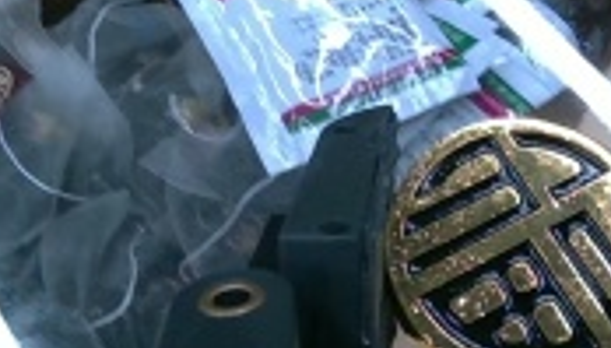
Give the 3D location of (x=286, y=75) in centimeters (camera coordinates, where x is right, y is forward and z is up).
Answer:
(-0.5, 22.4, 2.9)

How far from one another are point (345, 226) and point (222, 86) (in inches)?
6.12

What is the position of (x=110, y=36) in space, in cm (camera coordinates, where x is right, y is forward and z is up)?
(-5.5, 23.4, 4.0)

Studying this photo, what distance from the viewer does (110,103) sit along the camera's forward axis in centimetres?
22.4

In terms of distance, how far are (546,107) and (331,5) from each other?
0.073m

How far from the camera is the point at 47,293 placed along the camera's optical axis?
20.7 cm

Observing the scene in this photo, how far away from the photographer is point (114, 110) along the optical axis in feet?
0.732

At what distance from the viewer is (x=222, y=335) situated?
2.64 inches

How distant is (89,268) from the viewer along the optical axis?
20.8 centimetres

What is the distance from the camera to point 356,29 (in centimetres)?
23.1

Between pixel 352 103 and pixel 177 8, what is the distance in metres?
0.062

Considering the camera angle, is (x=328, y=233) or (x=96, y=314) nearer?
(x=328, y=233)

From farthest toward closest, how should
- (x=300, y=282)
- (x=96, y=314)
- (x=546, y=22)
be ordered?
(x=546, y=22), (x=96, y=314), (x=300, y=282)

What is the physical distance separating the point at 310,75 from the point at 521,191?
0.454ft

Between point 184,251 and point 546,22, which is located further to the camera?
point 546,22

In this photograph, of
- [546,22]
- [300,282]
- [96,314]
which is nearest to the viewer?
[300,282]

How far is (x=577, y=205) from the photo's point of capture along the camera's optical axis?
8.9 centimetres

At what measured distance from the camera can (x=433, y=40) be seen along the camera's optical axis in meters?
0.230

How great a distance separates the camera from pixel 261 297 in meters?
0.071

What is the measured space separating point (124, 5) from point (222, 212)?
7.8cm

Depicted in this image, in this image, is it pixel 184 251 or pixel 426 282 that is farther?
pixel 184 251

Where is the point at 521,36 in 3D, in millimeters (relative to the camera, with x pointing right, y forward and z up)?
(71, 241, 45)
